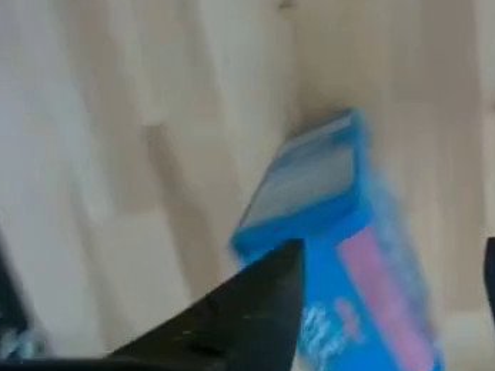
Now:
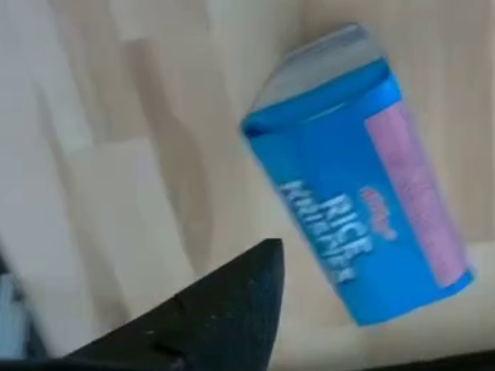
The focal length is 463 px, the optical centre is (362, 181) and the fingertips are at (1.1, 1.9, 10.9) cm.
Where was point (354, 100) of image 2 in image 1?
[330, 224]
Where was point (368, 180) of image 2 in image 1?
[343, 292]
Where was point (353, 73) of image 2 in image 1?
[327, 203]
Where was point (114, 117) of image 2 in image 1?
[133, 191]
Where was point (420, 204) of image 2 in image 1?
[390, 310]
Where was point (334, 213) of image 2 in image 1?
[310, 323]
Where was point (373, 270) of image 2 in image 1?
[345, 368]
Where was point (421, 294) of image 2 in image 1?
out of view
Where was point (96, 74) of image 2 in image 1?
[118, 154]
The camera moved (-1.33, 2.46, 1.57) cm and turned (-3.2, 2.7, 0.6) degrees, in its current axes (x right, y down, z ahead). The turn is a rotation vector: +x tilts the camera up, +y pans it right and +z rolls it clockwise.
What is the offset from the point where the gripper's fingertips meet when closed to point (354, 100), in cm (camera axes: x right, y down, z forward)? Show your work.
Same point in image 1: (330, 224)
Lens distortion: small
With the camera's turn undone = (330, 224) rotated by (3.2, -2.7, -0.6) degrees = (308, 199)
Disparity in y = 199 - 100 = 99 px
Pixels from centre = 199 - 181 = 18 px
Depth = (focal length × move down - pixels from centre × move ahead) / disparity = (463 × 2.46 - 18 × 1.57) / 99 = (1138.98 - 28.26) / 99 = 1110.72 / 99 = 11.2 cm
Right of the camera = (x - centre x) × depth / focal length = (354 - 362) × 11.2 / 463 = -0.2 cm
Down from the camera = (y - centre y) × depth / focal length = (100 - 181) × 11.2 / 463 = -2.0 cm
Offset = (right, down, depth) - fingertips = (-0.2, -2.0, 11.2) - (1.1, 1.9, 10.9) = (-1.3, -3.9, 0.3) cm
Is that point where the fingertips would close? no
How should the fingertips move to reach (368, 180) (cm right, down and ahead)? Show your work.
Same point in image 1: (343, 292)
Lens distortion: small
With the camera's turn undone = (343, 292) rotated by (3.2, -2.7, -0.6) degrees = (322, 266)
Disparity in y = 266 - 180 = 86 px
Pixels from centre = 266 - 181 = 85 px
Depth = (focal length × move down - pixels from centre × move ahead) / disparity = (463 × 2.46 - 85 × 1.57) / 86 = (1138.98 - 133.45) / 86 = 1005.53 / 86 = 11.7 cm
Right of the camera = (x - centre x) × depth / focal length = (368 - 362) × 11.7 / 463 = 0.2 cm
Down from the camera = (y - centre y) × depth / focal length = (180 - 181) × 11.7 / 463 = 0.0 cm
Offset = (right, down, depth) - fingertips = (0.2, 0.0, 11.7) - (1.1, 1.9, 10.9) = (-0.9, -1.9, 0.8) cm
Is that point where the fingertips would close? maybe
